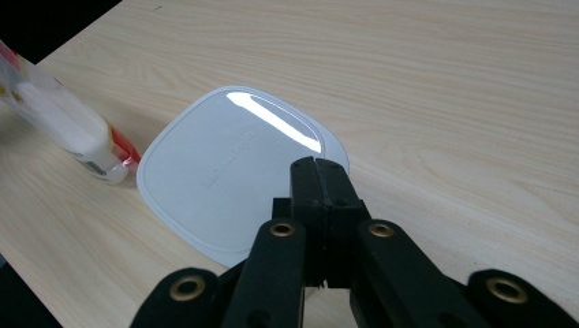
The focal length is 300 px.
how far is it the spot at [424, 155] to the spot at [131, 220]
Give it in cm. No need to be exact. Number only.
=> 26
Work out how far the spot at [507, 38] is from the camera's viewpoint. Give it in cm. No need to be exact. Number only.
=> 30
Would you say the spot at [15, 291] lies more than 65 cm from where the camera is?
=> no
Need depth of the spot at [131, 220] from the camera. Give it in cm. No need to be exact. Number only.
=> 27
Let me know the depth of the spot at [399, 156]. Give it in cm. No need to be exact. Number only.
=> 25
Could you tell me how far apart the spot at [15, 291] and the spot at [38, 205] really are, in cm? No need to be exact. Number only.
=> 8
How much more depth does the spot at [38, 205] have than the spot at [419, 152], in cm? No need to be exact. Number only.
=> 5
